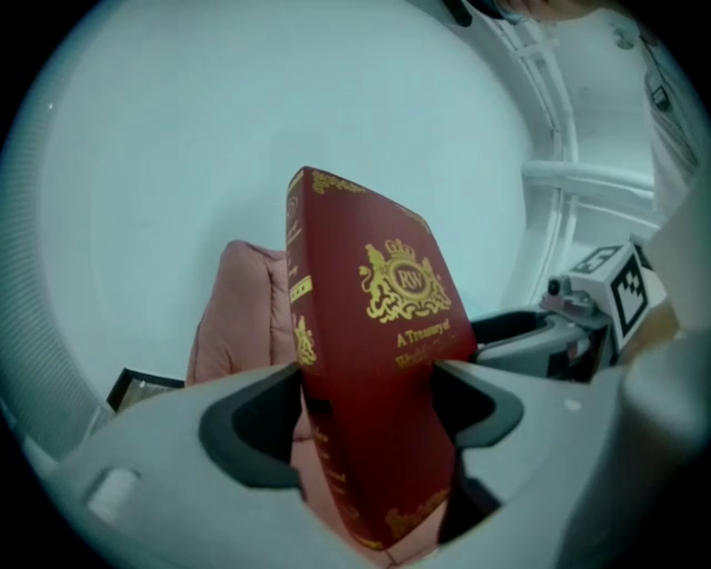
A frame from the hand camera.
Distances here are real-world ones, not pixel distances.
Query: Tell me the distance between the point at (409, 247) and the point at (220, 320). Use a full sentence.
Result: The point at (409, 247) and the point at (220, 320) are 0.381 m apart.
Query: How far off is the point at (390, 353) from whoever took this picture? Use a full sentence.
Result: The point at (390, 353) sits 0.098 m from the camera.
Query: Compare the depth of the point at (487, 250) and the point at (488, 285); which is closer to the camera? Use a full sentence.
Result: In this photo, of the point at (487, 250) and the point at (488, 285), the one closer to the camera is the point at (487, 250).
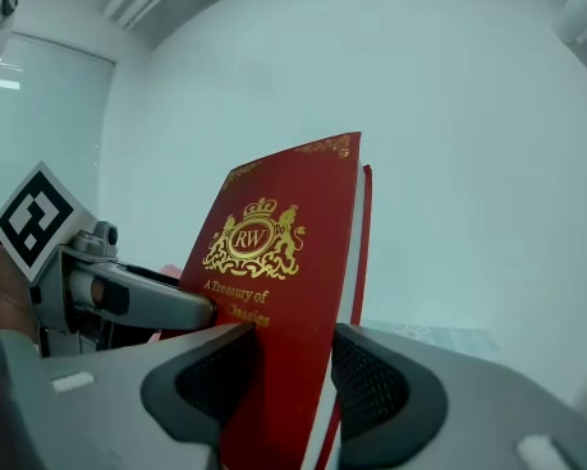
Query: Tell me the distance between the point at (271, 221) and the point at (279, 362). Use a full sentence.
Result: The point at (271, 221) and the point at (279, 362) are 0.094 m apart.
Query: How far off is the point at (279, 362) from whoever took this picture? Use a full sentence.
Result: The point at (279, 362) sits 0.103 m from the camera.
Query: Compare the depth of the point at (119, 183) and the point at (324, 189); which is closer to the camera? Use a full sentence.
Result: In this photo, of the point at (119, 183) and the point at (324, 189), the one closer to the camera is the point at (324, 189).
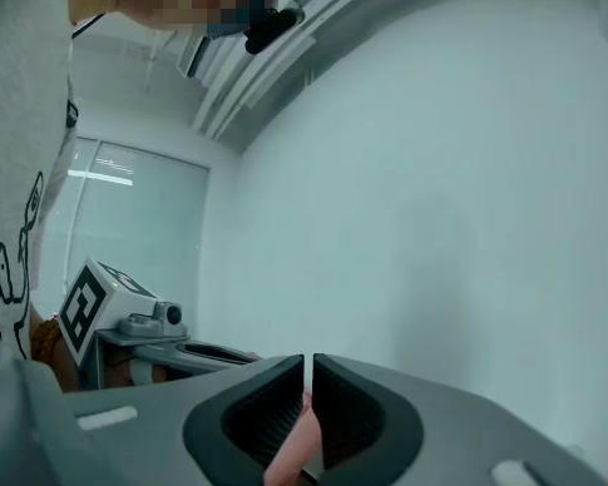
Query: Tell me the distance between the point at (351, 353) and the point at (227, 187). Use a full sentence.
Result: The point at (351, 353) and the point at (227, 187) are 2.011 m apart.
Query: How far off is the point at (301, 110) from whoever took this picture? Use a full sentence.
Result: The point at (301, 110) sits 1.265 m from the camera.
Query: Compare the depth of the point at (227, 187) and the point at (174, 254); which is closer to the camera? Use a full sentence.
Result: In this photo, of the point at (227, 187) and the point at (174, 254), the one closer to the camera is the point at (174, 254).
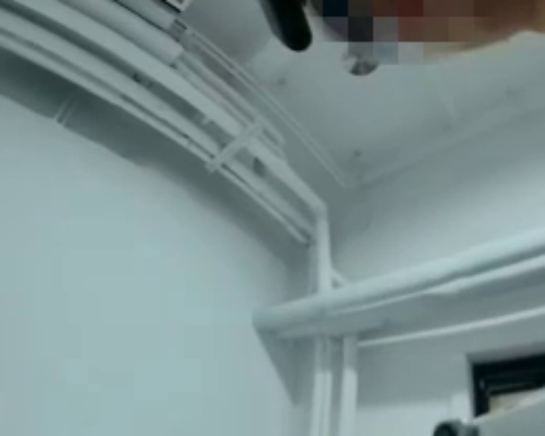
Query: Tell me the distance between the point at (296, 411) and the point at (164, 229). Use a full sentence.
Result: The point at (296, 411) and the point at (164, 229) are 1.657 m apart.
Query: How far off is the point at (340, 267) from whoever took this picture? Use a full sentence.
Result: The point at (340, 267) sits 2.448 m from the camera.
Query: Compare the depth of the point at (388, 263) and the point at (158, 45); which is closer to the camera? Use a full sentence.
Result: In this photo, of the point at (388, 263) and the point at (158, 45), the one closer to the camera is the point at (158, 45).
